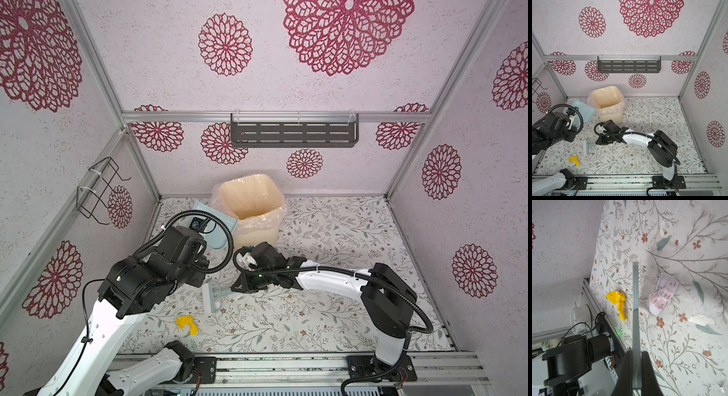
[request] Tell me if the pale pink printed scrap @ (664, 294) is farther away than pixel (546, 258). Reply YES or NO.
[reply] NO
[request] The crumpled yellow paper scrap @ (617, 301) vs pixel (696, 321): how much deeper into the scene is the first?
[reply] 13.4 centimeters
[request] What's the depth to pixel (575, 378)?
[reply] 24.9 centimeters
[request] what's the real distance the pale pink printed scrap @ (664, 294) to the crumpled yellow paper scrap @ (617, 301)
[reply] 14.0 centimeters
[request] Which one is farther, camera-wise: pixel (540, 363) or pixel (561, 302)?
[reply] pixel (561, 302)
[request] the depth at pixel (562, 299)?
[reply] 53.7 centimeters
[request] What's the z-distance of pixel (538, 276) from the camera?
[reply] 43.3 centimeters
